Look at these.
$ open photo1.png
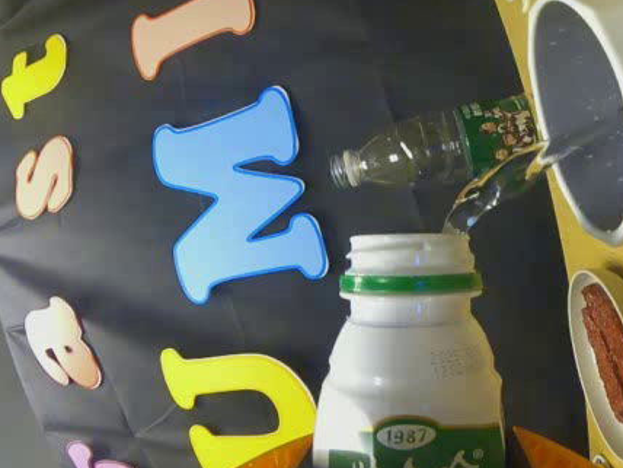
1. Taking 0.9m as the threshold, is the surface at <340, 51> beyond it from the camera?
no
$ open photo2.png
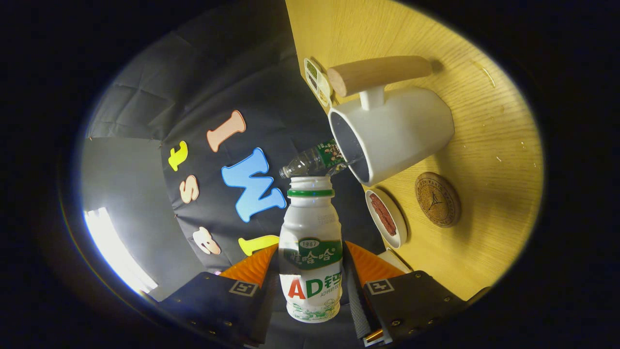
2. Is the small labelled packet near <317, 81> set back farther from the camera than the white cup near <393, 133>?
yes
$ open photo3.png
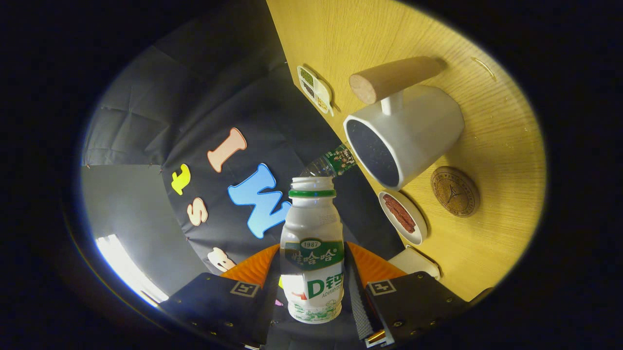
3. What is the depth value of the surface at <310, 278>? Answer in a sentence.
The picture puts the surface at <310, 278> at a depth of 0.096m.
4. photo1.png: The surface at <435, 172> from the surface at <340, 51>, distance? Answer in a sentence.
The straight-line distance between the surface at <435, 172> and the surface at <340, 51> is 0.487m.
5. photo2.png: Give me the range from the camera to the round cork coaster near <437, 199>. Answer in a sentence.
From where the picture was taken, the round cork coaster near <437, 199> is about 0.157m away.
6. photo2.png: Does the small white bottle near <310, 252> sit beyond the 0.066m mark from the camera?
yes
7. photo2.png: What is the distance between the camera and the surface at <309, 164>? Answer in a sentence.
The distance between the lens and the surface at <309, 164> is 0.360m.
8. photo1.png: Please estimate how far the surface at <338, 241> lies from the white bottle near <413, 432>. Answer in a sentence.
A string stretched from the surface at <338, 241> to the white bottle near <413, 432> would measure 0.653m.
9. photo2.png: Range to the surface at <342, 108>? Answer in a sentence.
The distance between the lens and the surface at <342, 108> is 0.100m.
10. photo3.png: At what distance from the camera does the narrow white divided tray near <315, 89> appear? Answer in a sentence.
The camera is separated from the narrow white divided tray near <315, 89> by 0.379m.
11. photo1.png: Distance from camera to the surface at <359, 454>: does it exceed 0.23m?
no
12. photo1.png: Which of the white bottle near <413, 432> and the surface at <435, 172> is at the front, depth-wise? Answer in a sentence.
The nearer to the camera, of the white bottle near <413, 432> and the surface at <435, 172>, is the white bottle near <413, 432>.
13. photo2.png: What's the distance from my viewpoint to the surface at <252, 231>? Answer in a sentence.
The range from the camera to the surface at <252, 231> is 0.758m.
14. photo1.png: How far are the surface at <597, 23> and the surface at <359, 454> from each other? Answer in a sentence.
The distance of the surface at <597, 23> from the surface at <359, 454> is about 0.125m.
